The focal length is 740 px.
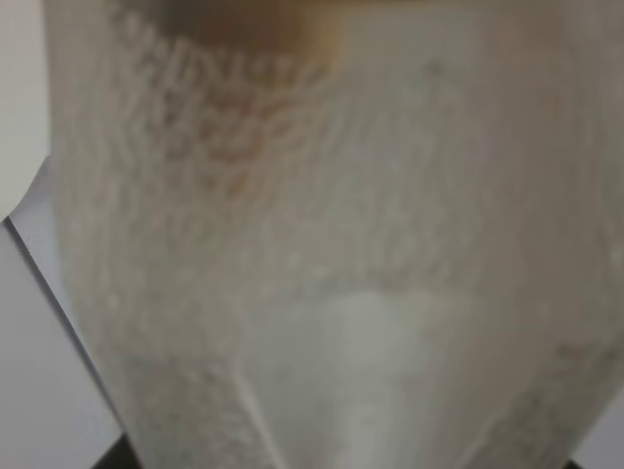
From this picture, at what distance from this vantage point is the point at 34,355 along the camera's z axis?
1.259 ft

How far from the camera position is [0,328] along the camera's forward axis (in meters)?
0.379

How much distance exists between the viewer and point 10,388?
38.5 centimetres

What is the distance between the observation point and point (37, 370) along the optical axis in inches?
15.10
